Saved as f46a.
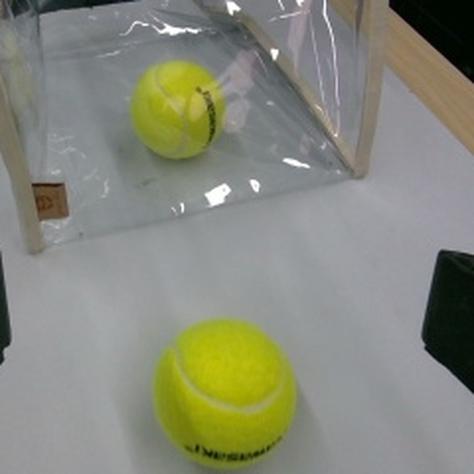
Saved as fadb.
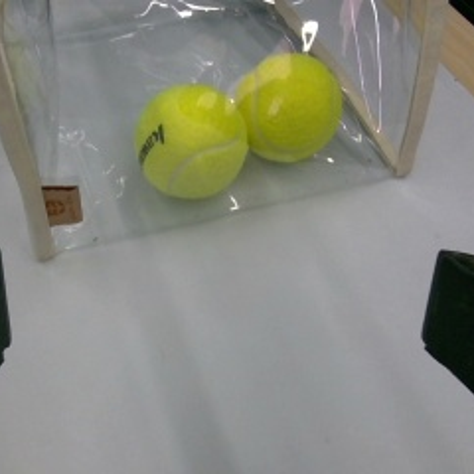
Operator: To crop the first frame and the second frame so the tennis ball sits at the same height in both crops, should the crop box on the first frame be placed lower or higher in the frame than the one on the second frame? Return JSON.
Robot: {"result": "lower"}
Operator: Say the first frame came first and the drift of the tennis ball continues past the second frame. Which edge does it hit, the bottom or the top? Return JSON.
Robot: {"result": "the top"}
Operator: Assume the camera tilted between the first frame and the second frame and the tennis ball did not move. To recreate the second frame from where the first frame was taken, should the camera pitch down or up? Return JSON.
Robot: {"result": "down"}
